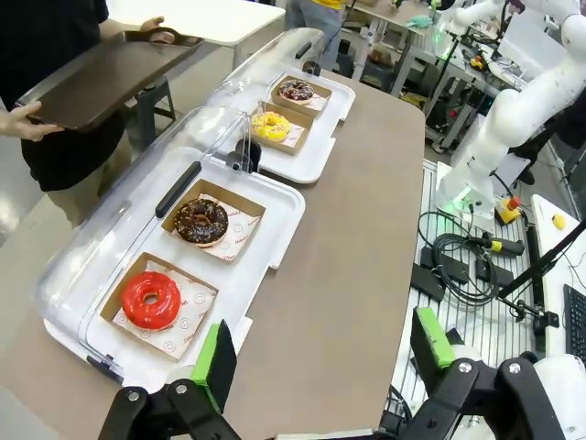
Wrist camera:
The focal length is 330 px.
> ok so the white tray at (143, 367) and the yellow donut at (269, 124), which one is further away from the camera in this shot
the yellow donut
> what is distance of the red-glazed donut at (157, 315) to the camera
443 millimeters
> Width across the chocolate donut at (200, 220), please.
91 millimeters
